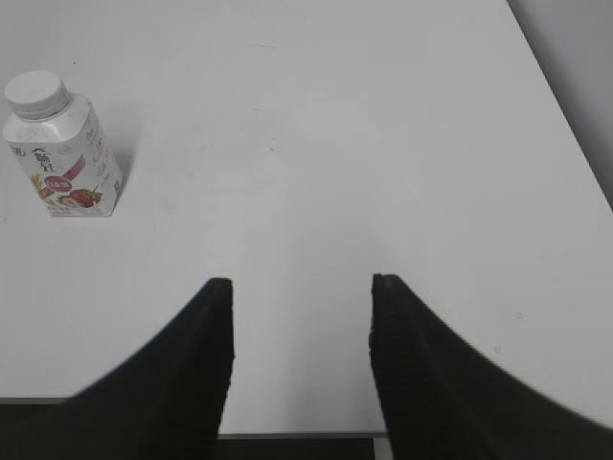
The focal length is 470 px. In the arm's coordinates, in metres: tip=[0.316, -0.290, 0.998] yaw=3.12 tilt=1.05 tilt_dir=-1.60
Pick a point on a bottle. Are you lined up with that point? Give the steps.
Bottle: pixel (62, 154)
Going straight down, the gripper lands at: (295, 459)
Error right in the picture ≈ -0.175 m
Error up in the picture ≈ 0.196 m
Picture right, in the arm's axes = (cos(yaw), sin(yaw)) = (cos(3.12), sin(3.12)) = (-1.000, 0.022)
Picture up, in the arm's axes = (-sin(yaw), cos(yaw)) = (-0.022, -1.000)
Move = error right × picture right + error up × picture up = -0.175 × (-1.000, 0.022) + 0.196 × (-0.022, -1.000) = (0.171, -0.200) m
Goal = tip + move = (0.316, -0.290) + (0.171, -0.200) = (0.487, -0.490) m
Distance to move = √(0.171² + (-0.200)²) = 0.263 m
Lined up (within 0.02 m)? 0.263 ≥ 0.02, so no
